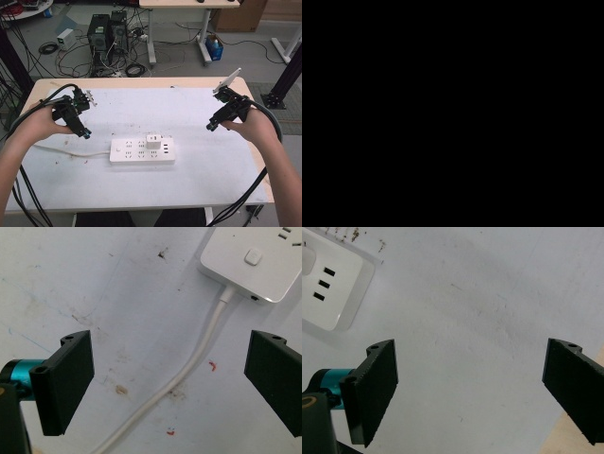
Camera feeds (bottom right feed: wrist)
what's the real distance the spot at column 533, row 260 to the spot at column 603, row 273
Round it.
0.08 meters
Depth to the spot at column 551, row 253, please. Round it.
0.23 meters
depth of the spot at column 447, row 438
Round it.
0.24 meters
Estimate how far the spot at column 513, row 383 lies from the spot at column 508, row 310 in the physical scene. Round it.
0.08 meters
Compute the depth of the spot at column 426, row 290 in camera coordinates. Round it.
0.23 meters
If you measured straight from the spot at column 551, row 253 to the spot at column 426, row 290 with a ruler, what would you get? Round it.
0.14 meters
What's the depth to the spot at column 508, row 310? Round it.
0.23 meters
